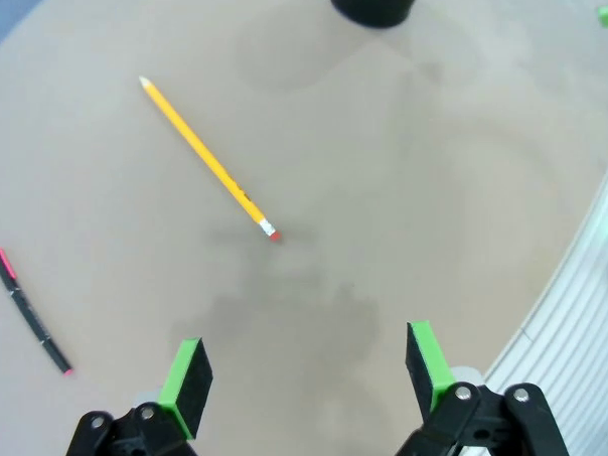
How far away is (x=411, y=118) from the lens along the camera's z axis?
30.1cm

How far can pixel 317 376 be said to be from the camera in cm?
27.5

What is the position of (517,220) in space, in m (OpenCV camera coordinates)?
(0.202, -0.008, 0.304)

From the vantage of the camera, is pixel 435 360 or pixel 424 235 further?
pixel 424 235

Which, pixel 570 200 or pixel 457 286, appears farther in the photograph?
pixel 570 200

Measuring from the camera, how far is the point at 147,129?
278 mm

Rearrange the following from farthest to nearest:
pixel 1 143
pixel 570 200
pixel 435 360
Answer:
1. pixel 570 200
2. pixel 1 143
3. pixel 435 360

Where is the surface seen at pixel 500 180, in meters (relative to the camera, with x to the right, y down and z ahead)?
(0.184, -0.045, 0.305)

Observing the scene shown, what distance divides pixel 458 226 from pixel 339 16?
222mm

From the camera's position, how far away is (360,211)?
289 mm

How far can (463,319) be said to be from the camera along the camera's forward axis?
0.291 meters

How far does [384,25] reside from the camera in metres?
0.300

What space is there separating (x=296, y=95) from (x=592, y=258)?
0.388m

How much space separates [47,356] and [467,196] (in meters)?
0.399

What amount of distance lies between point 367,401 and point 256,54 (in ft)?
1.017

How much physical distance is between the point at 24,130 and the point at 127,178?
133 mm

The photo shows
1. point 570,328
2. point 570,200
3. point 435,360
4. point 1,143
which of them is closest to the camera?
point 435,360

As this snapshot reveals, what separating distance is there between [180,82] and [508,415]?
0.315 meters

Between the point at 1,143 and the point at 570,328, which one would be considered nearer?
the point at 1,143

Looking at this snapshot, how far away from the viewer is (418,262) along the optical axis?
291 mm

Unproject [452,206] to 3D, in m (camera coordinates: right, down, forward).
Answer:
(0.128, -0.019, 0.298)

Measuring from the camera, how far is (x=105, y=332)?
0.853ft

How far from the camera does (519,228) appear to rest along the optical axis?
0.304 meters
